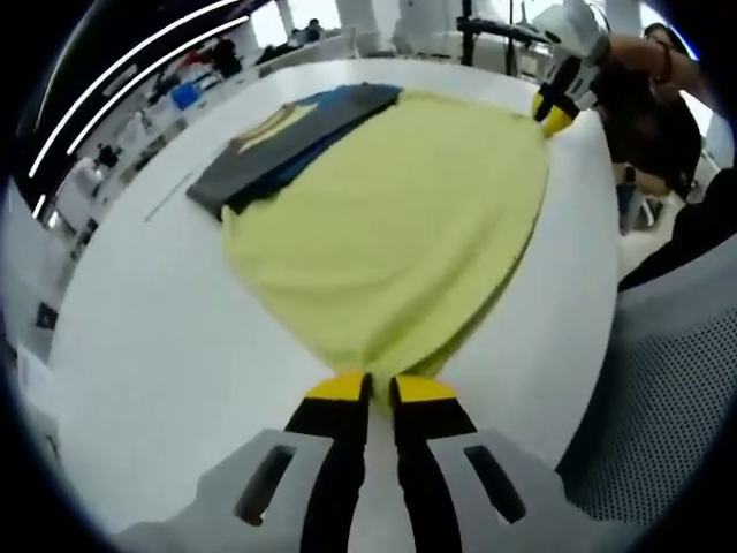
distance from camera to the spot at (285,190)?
Close to 20.9 cm.

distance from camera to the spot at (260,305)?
Close to 15.0 cm.

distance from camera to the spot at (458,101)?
Close to 27.3 cm.

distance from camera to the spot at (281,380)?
Close to 12.2 cm.

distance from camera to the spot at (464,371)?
Close to 11.2 cm.

